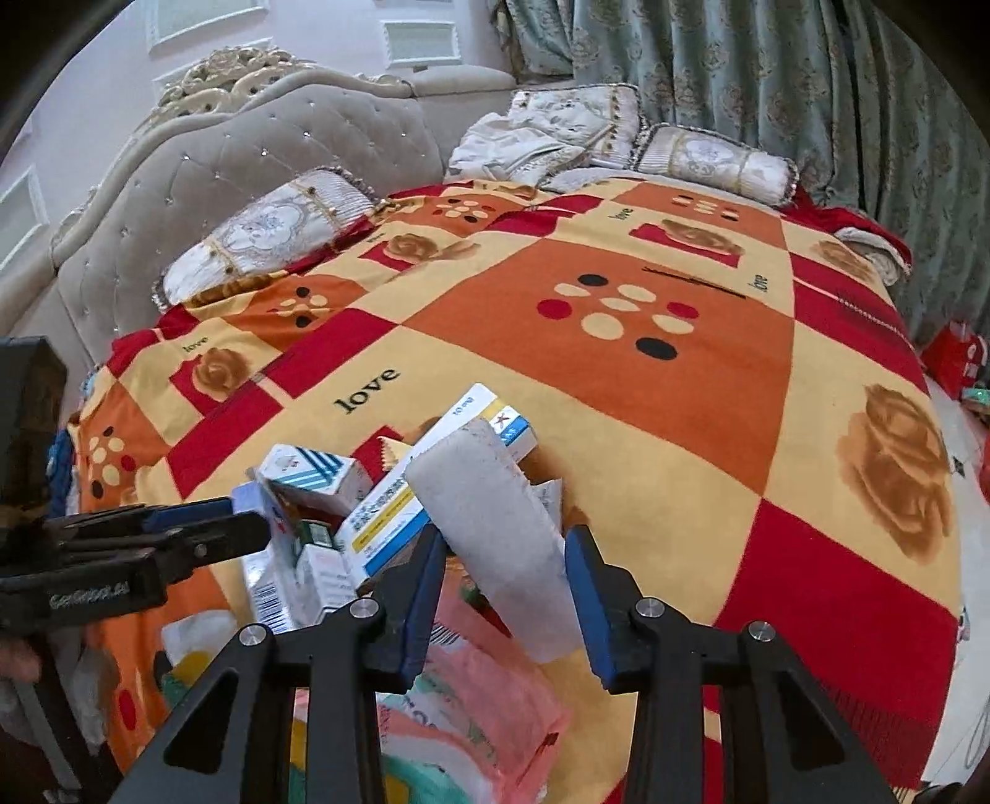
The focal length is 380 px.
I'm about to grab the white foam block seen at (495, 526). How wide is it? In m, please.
approx. 0.030 m
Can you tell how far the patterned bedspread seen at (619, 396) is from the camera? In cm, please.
approx. 25.5 cm
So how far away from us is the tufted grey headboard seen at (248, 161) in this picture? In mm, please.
approx. 694 mm
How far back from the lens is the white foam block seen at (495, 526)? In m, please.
approx. 0.106 m
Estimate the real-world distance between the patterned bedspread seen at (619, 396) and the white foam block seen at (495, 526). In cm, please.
approx. 18.0 cm
